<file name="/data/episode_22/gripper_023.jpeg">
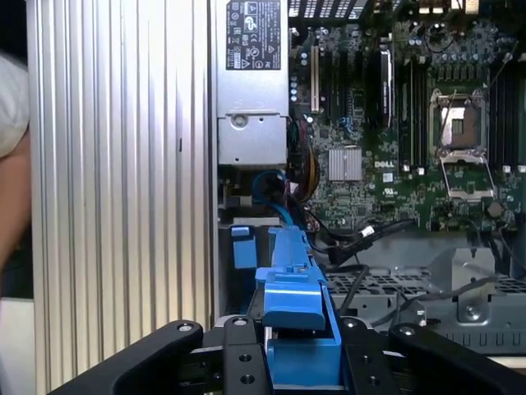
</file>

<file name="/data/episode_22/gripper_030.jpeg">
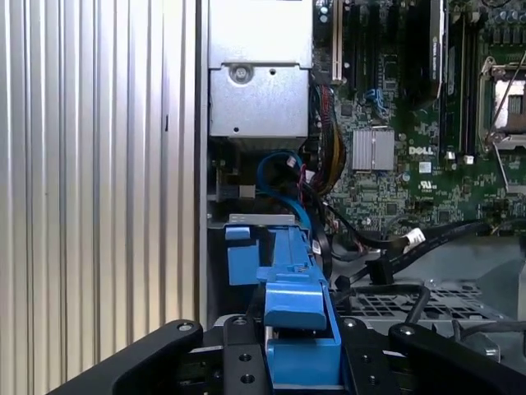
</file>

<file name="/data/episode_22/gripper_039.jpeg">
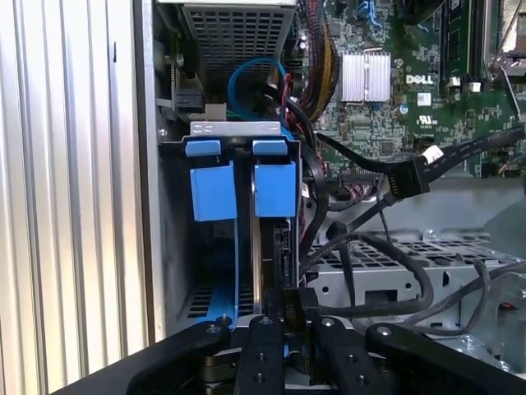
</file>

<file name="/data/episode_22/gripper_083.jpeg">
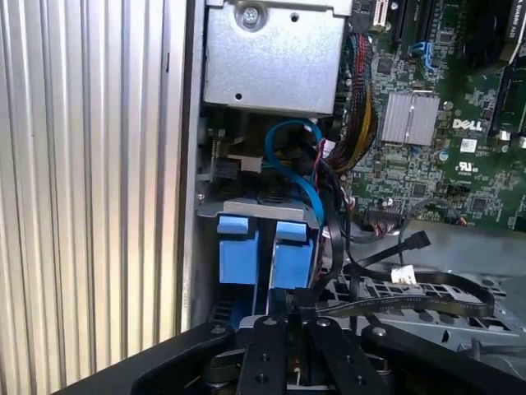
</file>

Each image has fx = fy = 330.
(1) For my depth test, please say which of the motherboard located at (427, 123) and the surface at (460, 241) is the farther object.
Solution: The surface at (460, 241)
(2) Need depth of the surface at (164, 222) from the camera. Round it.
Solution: 35 centimetres
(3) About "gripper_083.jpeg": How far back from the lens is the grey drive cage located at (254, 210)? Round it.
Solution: 18 centimetres
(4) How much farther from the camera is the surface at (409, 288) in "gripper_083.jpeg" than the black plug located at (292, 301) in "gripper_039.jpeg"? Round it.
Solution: 15 centimetres
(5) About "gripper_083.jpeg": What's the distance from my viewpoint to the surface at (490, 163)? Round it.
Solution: 29 centimetres
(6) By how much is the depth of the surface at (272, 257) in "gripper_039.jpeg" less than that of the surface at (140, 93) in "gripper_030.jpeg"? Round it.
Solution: 20 centimetres
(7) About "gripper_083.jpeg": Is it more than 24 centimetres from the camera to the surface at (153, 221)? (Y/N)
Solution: Y
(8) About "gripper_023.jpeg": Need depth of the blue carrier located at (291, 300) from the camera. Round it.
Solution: 11 centimetres
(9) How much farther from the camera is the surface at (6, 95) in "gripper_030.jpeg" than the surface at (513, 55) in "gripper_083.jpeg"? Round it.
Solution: 16 centimetres
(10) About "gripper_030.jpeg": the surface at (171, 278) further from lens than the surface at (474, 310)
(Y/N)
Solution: Y
